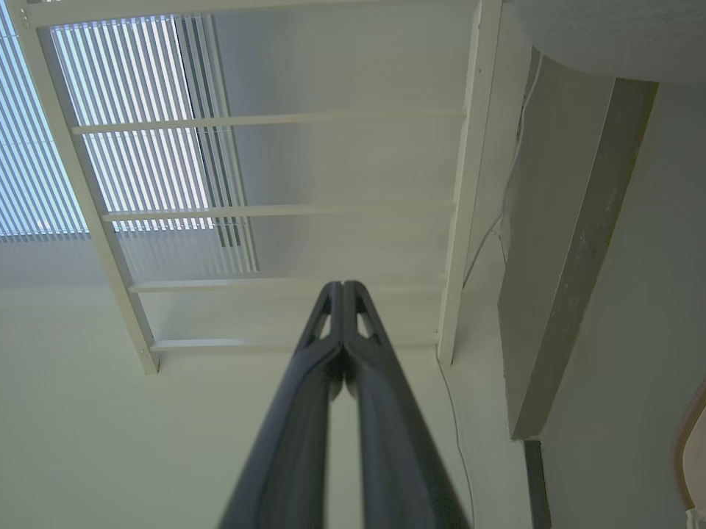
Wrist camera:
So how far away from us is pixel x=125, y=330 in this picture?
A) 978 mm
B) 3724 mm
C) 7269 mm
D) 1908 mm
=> A
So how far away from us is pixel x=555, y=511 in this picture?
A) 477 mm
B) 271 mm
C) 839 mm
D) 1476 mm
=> C
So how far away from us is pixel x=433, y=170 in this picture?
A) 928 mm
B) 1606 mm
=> A
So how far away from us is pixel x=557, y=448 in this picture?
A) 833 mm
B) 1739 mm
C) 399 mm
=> A
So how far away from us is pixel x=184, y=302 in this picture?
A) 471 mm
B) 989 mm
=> B
